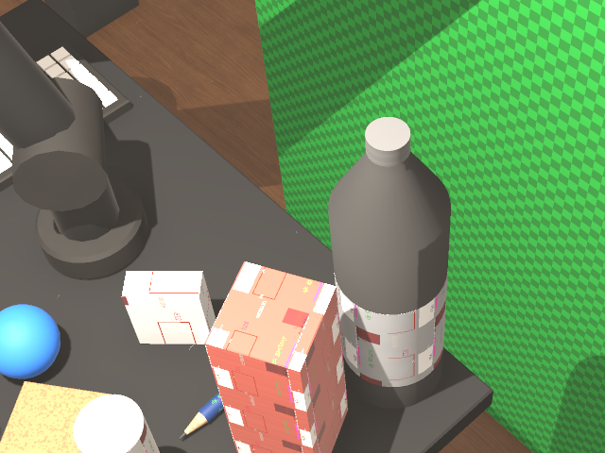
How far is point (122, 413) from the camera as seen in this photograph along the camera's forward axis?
796mm

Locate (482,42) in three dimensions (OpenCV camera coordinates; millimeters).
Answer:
(204, -208, 1210)

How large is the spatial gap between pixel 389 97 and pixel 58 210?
2.022 ft

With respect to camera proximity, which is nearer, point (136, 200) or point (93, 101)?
point (93, 101)

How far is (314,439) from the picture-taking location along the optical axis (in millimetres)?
831

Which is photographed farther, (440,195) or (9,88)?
(9,88)

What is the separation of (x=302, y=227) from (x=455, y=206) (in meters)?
0.483

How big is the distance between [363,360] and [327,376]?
6.4 centimetres

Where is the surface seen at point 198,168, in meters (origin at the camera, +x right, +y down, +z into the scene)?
(-0.107, -0.060, 1.109)

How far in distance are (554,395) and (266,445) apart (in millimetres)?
837

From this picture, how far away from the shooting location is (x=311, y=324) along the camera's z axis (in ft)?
2.479

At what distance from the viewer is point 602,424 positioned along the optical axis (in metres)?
1.527

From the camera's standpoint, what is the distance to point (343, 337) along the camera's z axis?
2.897ft

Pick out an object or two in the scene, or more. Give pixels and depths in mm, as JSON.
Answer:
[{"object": "box", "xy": [168, 306], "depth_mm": 931}]

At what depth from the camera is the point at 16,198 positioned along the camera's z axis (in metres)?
1.104

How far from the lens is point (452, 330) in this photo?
5.712 ft

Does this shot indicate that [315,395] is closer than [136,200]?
Yes

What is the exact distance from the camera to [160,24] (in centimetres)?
247.7
